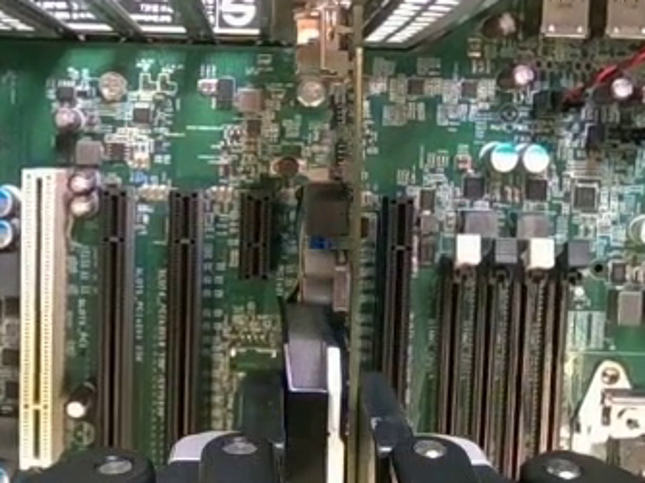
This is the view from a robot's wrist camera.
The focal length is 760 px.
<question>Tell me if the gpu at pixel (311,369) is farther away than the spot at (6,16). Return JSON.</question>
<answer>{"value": false}</answer>
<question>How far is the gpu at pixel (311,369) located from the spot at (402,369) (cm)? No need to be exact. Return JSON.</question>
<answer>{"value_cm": 8}</answer>
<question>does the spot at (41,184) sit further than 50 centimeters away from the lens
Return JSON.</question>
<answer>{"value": false}</answer>
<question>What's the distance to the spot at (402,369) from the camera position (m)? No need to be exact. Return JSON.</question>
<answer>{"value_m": 0.23}</answer>
